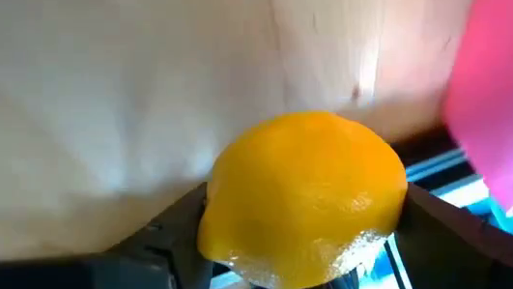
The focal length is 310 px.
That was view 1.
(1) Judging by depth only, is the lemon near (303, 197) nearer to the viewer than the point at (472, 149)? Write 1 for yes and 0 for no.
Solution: 1
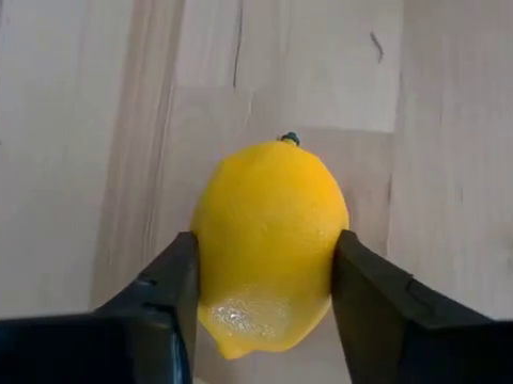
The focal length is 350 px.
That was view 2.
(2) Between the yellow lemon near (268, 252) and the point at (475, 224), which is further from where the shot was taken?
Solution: the point at (475, 224)
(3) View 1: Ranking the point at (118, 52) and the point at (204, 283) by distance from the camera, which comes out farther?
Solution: the point at (118, 52)
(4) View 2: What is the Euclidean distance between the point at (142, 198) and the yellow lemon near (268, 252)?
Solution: 7.1 centimetres
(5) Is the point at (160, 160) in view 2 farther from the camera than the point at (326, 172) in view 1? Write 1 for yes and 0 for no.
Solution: 1
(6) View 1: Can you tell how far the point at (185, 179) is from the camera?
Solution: 15.8 centimetres
